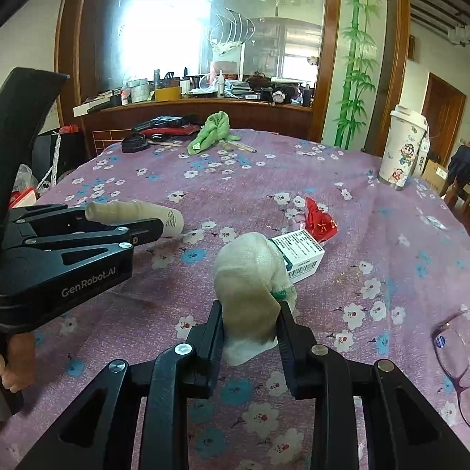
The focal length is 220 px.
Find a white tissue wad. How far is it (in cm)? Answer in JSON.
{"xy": [249, 266], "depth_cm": 9.9}
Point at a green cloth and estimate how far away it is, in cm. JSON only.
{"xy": [217, 126], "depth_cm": 47.1}
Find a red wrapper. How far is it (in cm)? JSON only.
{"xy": [321, 226], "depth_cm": 22.3}
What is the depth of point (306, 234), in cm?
20.7
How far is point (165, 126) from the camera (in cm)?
47.6
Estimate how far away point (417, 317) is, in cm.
16.9
